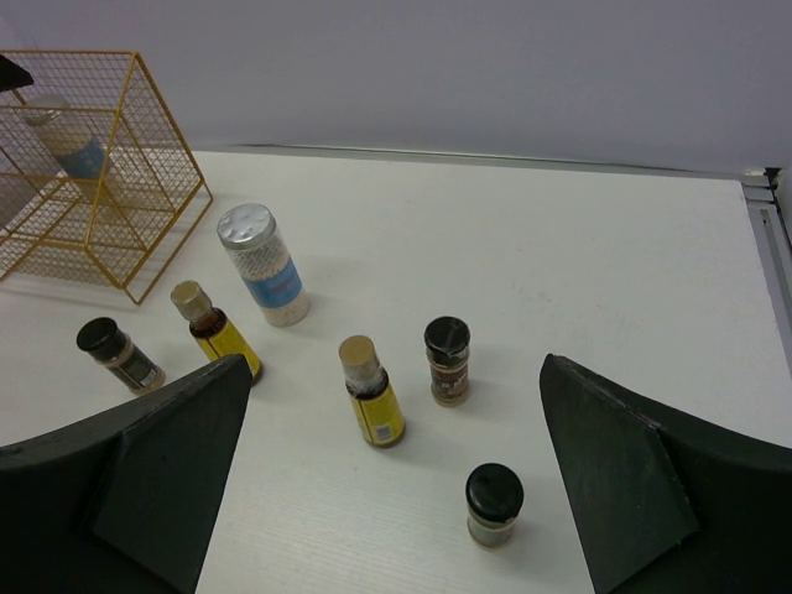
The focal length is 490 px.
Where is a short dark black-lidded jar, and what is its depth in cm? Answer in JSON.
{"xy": [493, 489], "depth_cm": 34.4}
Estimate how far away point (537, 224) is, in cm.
63.6
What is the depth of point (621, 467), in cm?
9.4
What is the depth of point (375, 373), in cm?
38.5
